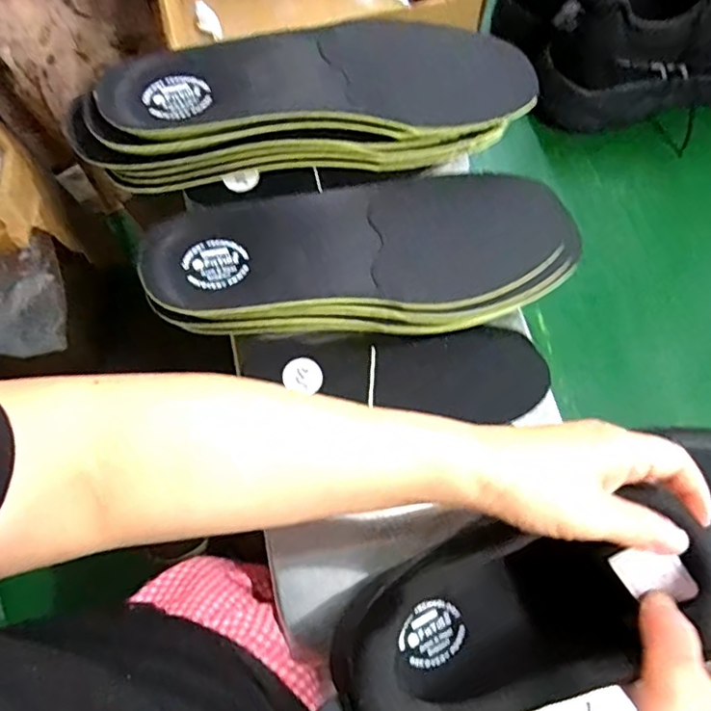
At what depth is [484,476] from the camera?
0.904ft

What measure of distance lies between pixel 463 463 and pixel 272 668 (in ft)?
0.642

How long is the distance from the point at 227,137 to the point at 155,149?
0.154 feet

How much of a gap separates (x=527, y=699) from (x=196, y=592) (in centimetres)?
23.5

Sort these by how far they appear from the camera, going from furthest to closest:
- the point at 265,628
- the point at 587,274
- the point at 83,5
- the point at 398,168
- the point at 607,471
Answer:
the point at 83,5 > the point at 587,274 > the point at 398,168 > the point at 265,628 > the point at 607,471

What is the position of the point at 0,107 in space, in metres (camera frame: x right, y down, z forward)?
(-0.606, -0.423, 1.024)

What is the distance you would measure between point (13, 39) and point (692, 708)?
1044mm

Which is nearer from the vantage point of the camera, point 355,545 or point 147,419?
point 147,419

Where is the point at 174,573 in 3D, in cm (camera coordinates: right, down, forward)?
(-13.4, 16.2, 44.5)

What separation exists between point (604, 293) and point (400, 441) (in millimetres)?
325

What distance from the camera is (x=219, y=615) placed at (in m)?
0.405

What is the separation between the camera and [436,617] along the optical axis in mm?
375

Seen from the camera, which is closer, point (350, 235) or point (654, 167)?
point (350, 235)

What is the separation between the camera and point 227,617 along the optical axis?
0.401m

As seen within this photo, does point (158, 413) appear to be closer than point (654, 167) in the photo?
Yes

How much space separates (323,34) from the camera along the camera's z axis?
425 mm

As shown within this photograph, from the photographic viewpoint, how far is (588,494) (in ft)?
0.915

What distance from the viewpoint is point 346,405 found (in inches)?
11.68

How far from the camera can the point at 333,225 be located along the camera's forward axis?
15.84 inches

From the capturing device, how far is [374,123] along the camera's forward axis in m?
0.401

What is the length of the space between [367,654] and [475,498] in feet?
0.319

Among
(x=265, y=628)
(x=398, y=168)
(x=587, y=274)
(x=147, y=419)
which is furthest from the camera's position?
(x=587, y=274)

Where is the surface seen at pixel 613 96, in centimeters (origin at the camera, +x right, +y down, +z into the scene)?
(23.8, -23.9, 55.6)
